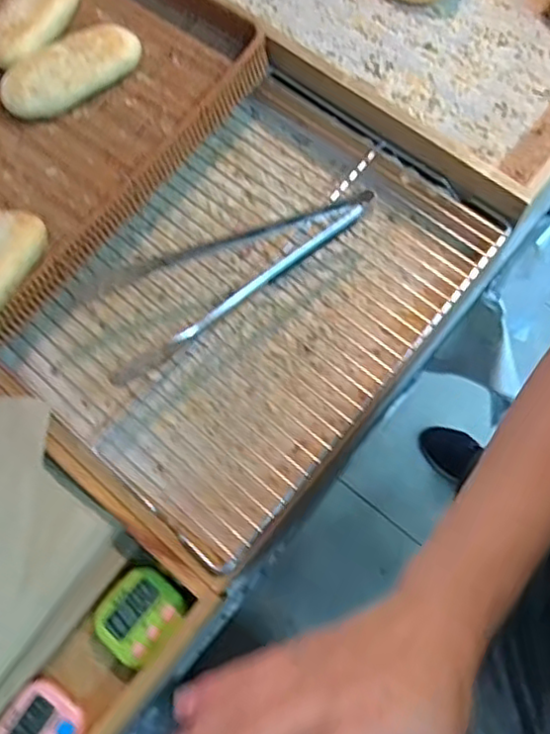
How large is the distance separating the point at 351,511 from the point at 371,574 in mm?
125

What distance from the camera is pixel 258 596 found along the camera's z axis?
1.30 meters

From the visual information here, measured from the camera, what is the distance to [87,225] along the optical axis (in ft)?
2.02

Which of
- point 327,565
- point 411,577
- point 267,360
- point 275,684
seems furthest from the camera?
point 327,565

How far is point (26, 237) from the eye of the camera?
0.57m

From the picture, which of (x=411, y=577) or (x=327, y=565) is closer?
(x=411, y=577)

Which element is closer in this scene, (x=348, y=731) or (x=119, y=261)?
(x=348, y=731)

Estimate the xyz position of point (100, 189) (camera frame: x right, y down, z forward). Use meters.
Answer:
(-0.169, -0.172, 0.628)

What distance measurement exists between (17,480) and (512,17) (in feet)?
2.35

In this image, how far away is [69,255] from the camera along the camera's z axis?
1.998 feet

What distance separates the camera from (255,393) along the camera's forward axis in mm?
618

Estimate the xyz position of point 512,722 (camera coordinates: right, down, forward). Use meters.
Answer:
(0.216, 0.320, 0.611)

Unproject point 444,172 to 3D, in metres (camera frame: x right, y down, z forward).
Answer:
(0.162, -0.186, 0.605)

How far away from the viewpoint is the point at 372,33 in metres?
0.73

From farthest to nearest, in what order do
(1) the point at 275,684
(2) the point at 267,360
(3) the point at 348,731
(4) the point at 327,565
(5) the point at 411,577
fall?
(4) the point at 327,565
(2) the point at 267,360
(5) the point at 411,577
(1) the point at 275,684
(3) the point at 348,731

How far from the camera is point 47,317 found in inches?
23.81

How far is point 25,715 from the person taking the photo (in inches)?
20.89

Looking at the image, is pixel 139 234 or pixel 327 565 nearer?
pixel 139 234

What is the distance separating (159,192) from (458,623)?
47.1 cm

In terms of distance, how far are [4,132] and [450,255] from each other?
1.518 ft

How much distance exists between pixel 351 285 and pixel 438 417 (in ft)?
2.73

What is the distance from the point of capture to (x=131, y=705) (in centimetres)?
53.1

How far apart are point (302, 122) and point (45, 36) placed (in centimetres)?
28.5
